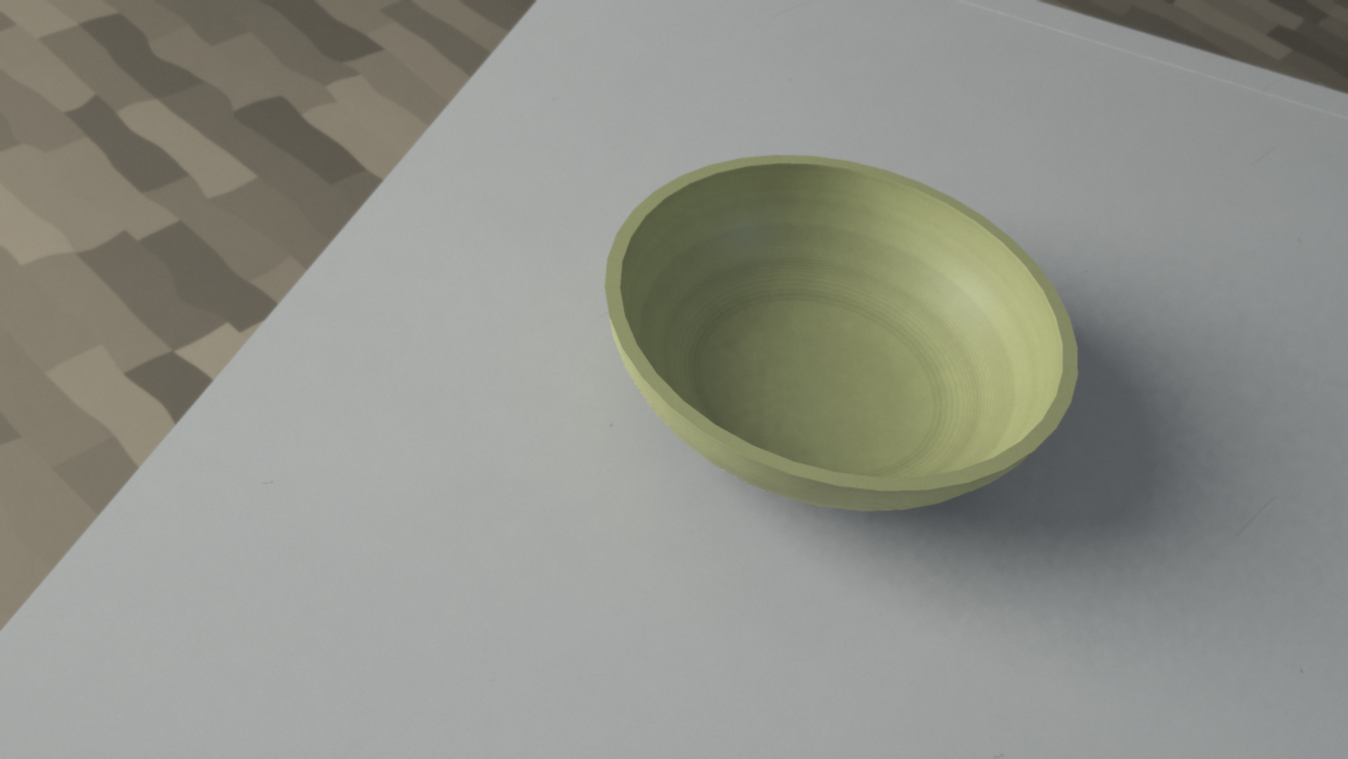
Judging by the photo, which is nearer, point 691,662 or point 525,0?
point 691,662

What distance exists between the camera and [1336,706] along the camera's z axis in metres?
0.248

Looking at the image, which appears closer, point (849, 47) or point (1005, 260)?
point (1005, 260)

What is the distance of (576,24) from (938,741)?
0.737 ft

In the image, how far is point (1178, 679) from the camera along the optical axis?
0.247 metres

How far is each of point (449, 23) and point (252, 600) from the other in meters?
1.116

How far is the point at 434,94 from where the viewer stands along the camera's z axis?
1.190 meters

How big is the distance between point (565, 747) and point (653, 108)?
18.4cm

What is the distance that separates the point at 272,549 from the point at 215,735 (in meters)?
0.037

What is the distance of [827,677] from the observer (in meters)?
0.236

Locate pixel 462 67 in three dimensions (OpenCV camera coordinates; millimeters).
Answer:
(-194, -286, 1225)

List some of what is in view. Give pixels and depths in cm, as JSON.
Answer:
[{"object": "bowl", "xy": [838, 331], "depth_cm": 29.3}]

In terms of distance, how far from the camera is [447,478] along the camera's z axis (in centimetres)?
25.5

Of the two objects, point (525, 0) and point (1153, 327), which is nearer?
point (1153, 327)

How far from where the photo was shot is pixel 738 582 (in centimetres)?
24.8

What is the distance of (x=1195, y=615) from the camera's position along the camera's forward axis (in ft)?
0.847

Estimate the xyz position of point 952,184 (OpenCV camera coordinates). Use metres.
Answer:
(0.072, -0.050, 0.344)

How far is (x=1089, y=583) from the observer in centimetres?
26.0
